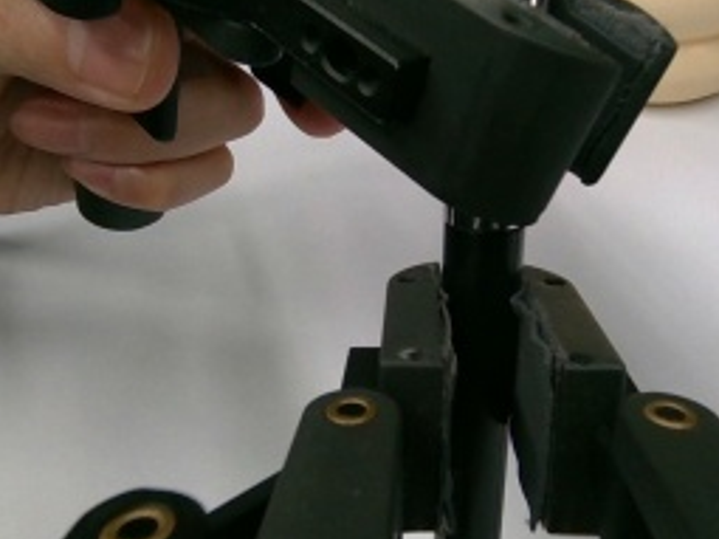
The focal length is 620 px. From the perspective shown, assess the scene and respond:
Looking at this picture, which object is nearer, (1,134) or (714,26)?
(1,134)

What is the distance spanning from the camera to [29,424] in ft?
0.762

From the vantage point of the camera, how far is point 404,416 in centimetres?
7.4

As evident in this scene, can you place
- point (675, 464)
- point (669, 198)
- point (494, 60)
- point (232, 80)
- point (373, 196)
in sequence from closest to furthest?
point (675, 464)
point (494, 60)
point (232, 80)
point (669, 198)
point (373, 196)

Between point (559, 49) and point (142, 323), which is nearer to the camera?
point (559, 49)

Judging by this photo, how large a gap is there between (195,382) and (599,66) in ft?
0.621

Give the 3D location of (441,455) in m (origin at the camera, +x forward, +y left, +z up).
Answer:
(0.075, -0.010, -0.023)

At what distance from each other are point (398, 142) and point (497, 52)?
0.87 inches

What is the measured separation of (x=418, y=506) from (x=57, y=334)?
224mm

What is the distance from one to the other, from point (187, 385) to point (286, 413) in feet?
0.137

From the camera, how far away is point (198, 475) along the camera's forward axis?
8.04 inches

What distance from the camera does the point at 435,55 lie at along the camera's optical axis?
0.086m

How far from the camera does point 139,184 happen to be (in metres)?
0.164

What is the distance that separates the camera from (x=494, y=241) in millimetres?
87

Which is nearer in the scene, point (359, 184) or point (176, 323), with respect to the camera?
point (176, 323)

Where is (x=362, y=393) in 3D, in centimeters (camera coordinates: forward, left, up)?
(7.0, 0.0, -1.4)

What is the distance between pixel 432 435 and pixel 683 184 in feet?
0.725

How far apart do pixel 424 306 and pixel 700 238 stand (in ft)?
0.608

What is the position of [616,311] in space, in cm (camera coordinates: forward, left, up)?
(21.2, -9.2, -1.5)

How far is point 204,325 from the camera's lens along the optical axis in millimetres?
247

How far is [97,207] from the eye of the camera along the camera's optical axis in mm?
182

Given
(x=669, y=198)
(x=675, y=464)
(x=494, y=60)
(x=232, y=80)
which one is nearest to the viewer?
(x=675, y=464)

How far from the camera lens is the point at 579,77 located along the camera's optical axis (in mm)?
78
